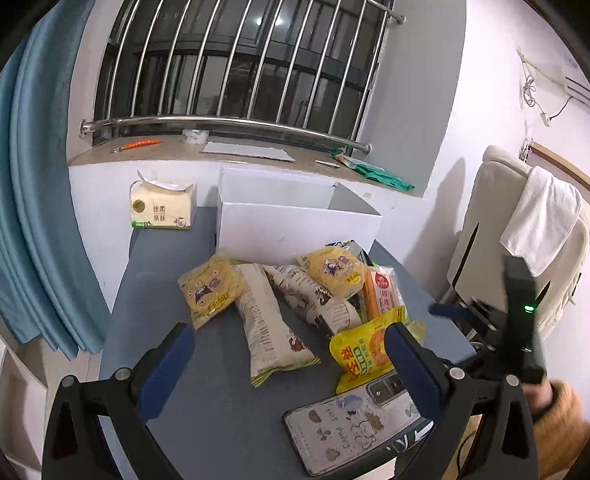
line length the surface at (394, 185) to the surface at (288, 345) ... 75.4cm.
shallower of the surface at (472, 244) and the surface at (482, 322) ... The surface at (482, 322).
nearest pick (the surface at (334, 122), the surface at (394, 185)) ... The surface at (394, 185).
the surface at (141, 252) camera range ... 33.7cm.
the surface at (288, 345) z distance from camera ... 21.5cm.
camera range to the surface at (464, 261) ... 75.1cm.
